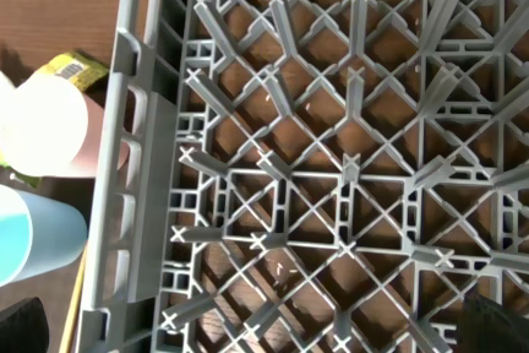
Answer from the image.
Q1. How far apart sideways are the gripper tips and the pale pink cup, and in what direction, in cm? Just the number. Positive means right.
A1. -15.3

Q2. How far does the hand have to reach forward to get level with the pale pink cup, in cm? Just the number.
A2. 21.2

